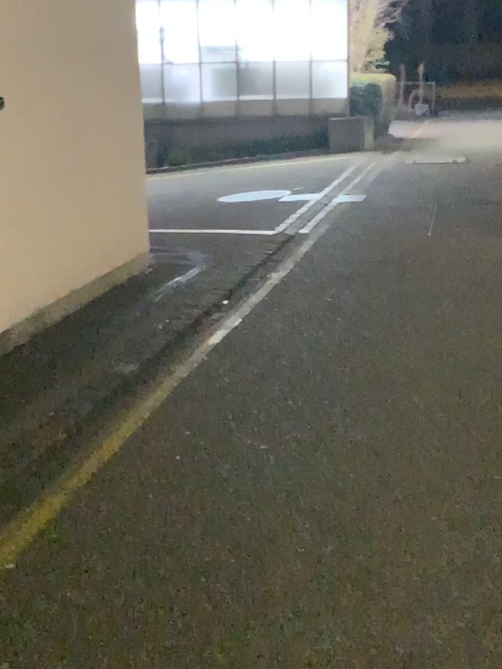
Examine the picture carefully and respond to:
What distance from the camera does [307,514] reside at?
336cm

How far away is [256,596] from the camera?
288cm

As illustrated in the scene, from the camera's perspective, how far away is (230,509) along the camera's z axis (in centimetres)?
343

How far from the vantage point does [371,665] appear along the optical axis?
99.4 inches

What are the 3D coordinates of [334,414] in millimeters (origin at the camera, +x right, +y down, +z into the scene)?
(367, 346, 4275)

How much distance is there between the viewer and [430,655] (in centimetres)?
254

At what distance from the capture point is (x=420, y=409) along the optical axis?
14.0 feet

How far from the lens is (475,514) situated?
3.28m

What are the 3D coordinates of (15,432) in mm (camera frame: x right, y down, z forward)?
(-994, 409, 4174)

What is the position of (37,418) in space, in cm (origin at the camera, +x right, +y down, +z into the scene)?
(-93, 37, 432)

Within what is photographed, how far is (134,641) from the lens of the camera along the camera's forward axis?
8.85 feet

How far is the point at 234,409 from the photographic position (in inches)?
173
